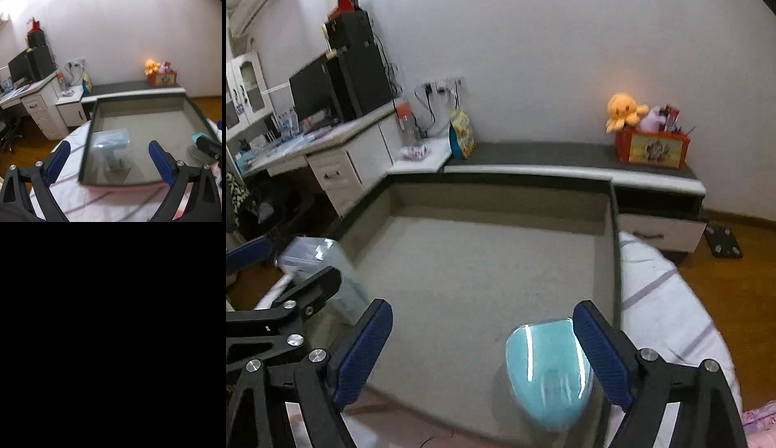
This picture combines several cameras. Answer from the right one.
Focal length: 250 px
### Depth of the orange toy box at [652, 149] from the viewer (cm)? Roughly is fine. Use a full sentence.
In camera coordinates, the orange toy box at [652, 149] has a depth of 89 centimetres.

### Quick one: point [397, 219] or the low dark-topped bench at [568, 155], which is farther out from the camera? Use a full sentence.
Depth comparison of the low dark-topped bench at [568, 155] and point [397, 219]: the farther is the low dark-topped bench at [568, 155].

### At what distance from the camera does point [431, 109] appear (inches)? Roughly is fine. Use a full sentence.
Relative to the camera, point [431, 109] sits at a depth of 48 inches.

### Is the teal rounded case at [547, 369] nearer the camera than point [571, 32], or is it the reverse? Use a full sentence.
Of point [571, 32] and the teal rounded case at [547, 369], the one nearer the lens is the teal rounded case at [547, 369].

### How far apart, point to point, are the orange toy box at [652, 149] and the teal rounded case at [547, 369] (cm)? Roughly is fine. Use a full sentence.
The teal rounded case at [547, 369] lies at a distance from the orange toy box at [652, 149] of about 105 centimetres.

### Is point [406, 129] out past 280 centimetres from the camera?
no

